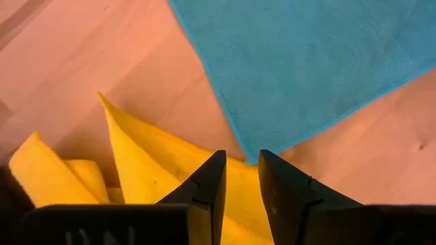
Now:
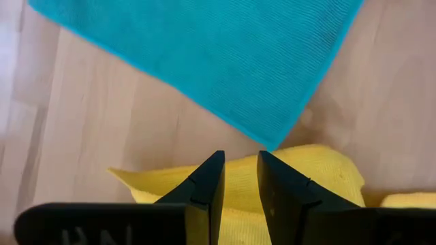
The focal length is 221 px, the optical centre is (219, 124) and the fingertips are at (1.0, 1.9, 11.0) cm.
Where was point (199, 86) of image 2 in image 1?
[223, 74]
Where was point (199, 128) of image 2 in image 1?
[199, 108]
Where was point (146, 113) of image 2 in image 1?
[159, 65]
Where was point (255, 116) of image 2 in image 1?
[252, 128]
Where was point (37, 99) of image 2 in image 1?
out of view
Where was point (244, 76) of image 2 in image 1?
[264, 92]
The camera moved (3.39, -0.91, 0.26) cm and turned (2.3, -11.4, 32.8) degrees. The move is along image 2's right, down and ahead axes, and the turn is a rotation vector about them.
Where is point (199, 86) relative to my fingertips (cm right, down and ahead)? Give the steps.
In image 1: (223, 74)
Lens distortion: small
Corrected for the turn = (223, 74) rotated by (-2.3, 11.4, -32.8) degrees = (239, 76)
Parallax in x = 239 - 199 = 40 px
Pixels from centre = 239 - 219 = 20 px
Depth = (focal length * move right - pixels from centre * move ahead) / parallax = (221 * 3.39 - 20 * 0.26) / 40 = (749.19 - 5.2) / 40 = 743.99 / 40 = 18.6 cm
Right of the camera = (x - centre x) * depth / focal length = (199 - 219) * 18.6 / 221 = -1.7 cm
Down from the camera = (y - centre y) * depth / focal length = (86 - 124) * 18.6 / 221 = -3.2 cm
Offset = (right, down, depth) - fingertips = (-1.7, -3.2, 18.6) - (1.0, 1.9, 11.0) = (-2.7, -5.1, 7.6) cm
Between the fingers? no
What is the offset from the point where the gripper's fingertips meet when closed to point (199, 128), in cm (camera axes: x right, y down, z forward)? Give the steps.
In image 1: (199, 108)
Lens distortion: small
Corrected for the turn = (199, 108) rotated by (-2.3, 11.4, -32.8) degrees = (238, 118)
Parallax in x = 238 - 199 = 39 px
Pixels from centre = 238 - 219 = 19 px
Depth = (focal length * move right - pixels from centre * move ahead) / parallax = (221 * 3.39 - 19 * 0.26) / 39 = (749.19 - 4.94) / 39 = 744.25 / 39 = 19.1 cm
Right of the camera = (x - centre x) * depth / focal length = (199 - 219) * 19.1 / 221 = -1.7 cm
Down from the camera = (y - centre y) * depth / focal length = (128 - 124) * 19.1 / 221 = 0.3 cm
Offset = (right, down, depth) - fingertips = (-1.7, 0.3, 19.1) - (1.0, 1.9, 11.0) = (-2.7, -1.6, 8.1) cm
Between the fingers? no
